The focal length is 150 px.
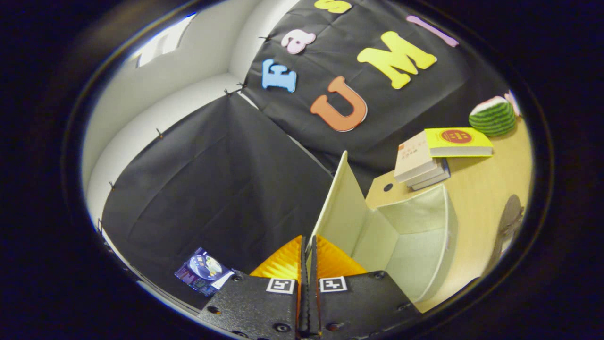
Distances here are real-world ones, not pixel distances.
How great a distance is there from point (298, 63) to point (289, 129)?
560 mm

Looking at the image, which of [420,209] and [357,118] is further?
[357,118]

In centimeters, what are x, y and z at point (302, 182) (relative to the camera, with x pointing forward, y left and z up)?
(100.9, 3.4, -5.3)

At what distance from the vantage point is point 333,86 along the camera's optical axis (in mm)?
728

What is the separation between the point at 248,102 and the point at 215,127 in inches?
14.07

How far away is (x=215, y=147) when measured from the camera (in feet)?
3.01

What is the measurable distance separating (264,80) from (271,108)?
0.917ft

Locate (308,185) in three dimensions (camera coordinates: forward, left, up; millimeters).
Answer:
(1012, -6, -74)

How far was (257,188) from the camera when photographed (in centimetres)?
95.2

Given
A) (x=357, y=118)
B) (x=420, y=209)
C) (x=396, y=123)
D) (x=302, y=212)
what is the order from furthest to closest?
(x=302, y=212), (x=357, y=118), (x=396, y=123), (x=420, y=209)

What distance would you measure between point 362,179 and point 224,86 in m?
2.27

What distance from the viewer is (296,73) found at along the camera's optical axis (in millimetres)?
777

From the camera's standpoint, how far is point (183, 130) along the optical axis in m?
0.84

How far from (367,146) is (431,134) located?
0.46 metres

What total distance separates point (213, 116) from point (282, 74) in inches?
25.03

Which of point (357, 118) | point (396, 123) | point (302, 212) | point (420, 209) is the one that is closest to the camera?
point (420, 209)

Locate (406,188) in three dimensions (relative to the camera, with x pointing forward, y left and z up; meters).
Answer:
(0.576, -0.435, -0.061)

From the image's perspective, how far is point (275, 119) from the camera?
108.1 cm

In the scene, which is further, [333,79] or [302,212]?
[302,212]

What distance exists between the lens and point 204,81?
1.57 meters

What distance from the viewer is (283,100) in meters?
0.97

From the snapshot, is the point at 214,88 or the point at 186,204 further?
the point at 214,88

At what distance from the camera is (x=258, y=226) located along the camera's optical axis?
89.8 centimetres
